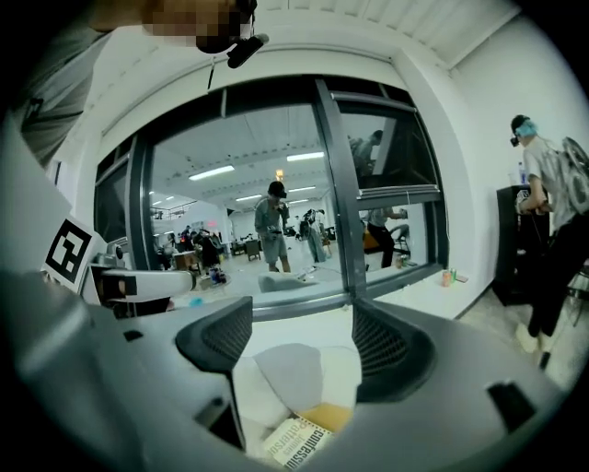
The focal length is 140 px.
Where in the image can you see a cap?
(276,188)

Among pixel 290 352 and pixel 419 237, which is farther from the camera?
pixel 419 237

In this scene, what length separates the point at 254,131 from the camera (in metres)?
2.30

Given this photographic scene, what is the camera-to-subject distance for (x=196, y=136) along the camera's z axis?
1.93 meters

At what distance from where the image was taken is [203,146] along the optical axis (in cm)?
226.4

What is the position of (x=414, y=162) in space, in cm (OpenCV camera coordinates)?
(77.6, -48.0, 71.4)

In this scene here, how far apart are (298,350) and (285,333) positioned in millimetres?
143

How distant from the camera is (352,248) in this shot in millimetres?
768

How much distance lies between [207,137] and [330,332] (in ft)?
11.03

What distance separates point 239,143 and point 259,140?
1.402 feet

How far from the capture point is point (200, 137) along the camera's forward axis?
1.99 meters

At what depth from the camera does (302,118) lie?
7.132ft

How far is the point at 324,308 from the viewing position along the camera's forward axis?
774 millimetres

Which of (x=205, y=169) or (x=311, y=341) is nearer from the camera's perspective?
(x=311, y=341)

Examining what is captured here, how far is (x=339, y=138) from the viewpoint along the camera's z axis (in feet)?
2.18

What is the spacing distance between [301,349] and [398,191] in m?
0.97

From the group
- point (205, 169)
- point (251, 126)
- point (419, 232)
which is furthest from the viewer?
point (205, 169)

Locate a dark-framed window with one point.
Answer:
[336,185]

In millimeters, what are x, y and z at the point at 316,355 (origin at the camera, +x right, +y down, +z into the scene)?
(65, 476, 440)
